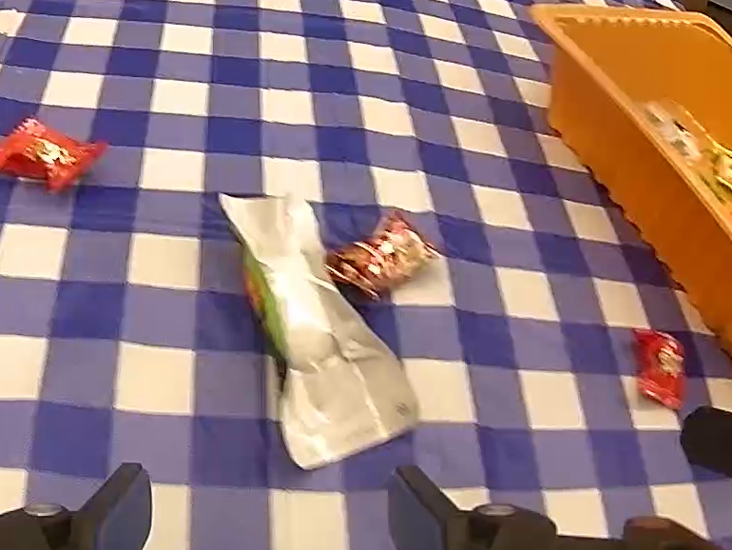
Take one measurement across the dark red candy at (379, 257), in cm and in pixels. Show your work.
Real span ≈ 2.4 cm
Endpoints: (367, 239), (398, 287)
Span in the image = √((398 − 367)² + (287 − 239)²) = 57 px
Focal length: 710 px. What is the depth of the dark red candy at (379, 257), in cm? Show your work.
Depth = focal length × real span / span in the image = 710 × 2.4 / 57 = 29.9 cm
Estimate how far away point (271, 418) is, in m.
0.261
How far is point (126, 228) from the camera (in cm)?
30.2
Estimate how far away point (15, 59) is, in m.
0.356
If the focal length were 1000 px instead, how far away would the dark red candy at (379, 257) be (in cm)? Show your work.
Depth = focal length × real span / span in the image = 1000 × 2.4 / 57 = 42.1 cm
